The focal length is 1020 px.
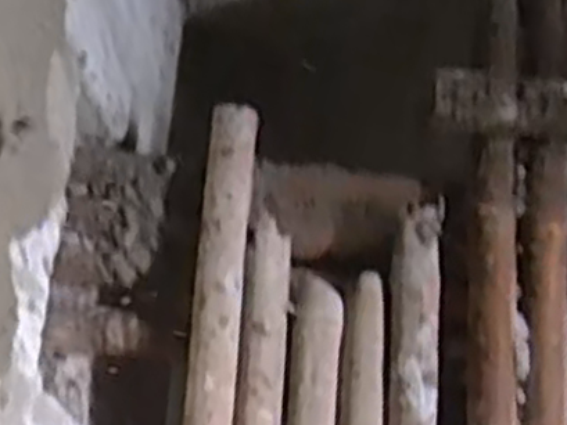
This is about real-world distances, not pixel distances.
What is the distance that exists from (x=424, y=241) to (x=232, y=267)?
0.214 meters

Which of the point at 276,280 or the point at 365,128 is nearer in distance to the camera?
the point at 276,280

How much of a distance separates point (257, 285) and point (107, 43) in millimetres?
320

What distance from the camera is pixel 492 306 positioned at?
3.625 feet

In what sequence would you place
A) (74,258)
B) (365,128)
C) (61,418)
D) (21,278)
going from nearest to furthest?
(21,278) < (61,418) < (74,258) < (365,128)

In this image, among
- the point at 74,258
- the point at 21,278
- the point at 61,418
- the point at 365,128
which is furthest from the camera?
the point at 365,128

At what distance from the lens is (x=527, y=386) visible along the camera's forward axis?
1.065 m

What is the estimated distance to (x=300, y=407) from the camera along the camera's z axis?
1.093 metres

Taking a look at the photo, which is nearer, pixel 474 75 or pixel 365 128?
pixel 474 75

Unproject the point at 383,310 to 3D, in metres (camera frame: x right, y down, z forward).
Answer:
(0.109, 0.107, 1.102)

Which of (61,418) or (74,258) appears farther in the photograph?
(74,258)

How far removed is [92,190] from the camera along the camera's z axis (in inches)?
47.39

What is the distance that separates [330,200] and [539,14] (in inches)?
13.35

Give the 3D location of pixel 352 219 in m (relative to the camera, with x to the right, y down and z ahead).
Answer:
(0.083, 0.008, 1.210)

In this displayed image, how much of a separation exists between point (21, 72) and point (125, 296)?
1.188 feet

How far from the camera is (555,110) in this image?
1.144 m

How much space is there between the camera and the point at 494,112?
1135 millimetres

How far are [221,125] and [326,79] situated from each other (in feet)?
1.649

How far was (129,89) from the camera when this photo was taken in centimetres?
128.9

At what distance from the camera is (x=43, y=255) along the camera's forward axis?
38.56 inches

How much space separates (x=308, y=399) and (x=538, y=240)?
1.026 ft

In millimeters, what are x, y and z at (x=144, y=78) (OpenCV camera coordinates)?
(-179, -174, 1359)

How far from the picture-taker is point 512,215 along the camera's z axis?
114.1 centimetres
